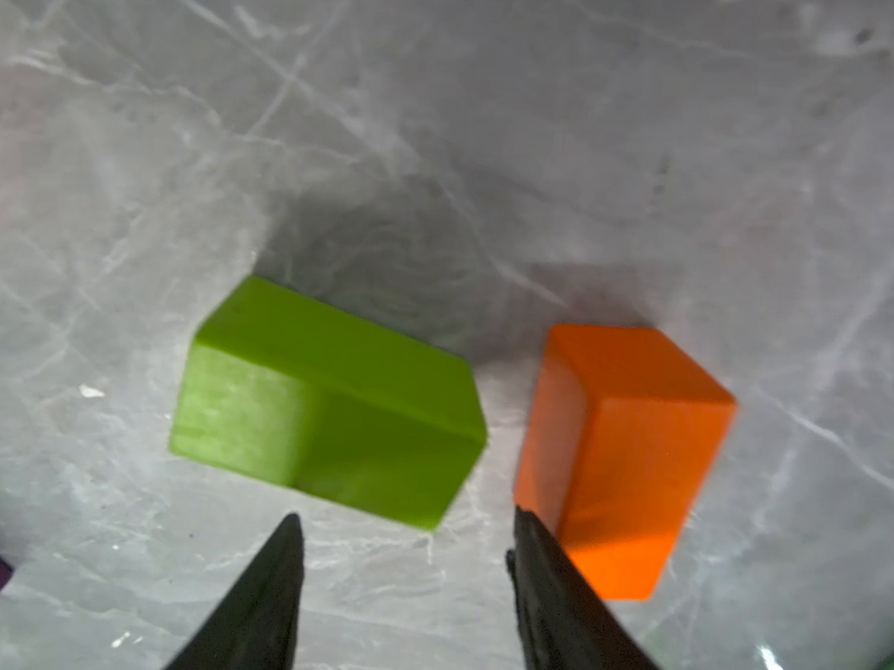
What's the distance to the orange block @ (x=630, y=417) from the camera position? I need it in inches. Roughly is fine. roughly 3 inches
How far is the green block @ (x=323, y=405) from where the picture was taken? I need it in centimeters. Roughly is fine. roughly 8 centimeters
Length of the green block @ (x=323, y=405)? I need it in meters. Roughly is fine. roughly 0.06 meters
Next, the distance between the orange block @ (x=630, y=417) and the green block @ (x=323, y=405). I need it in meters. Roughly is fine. roughly 0.06 meters
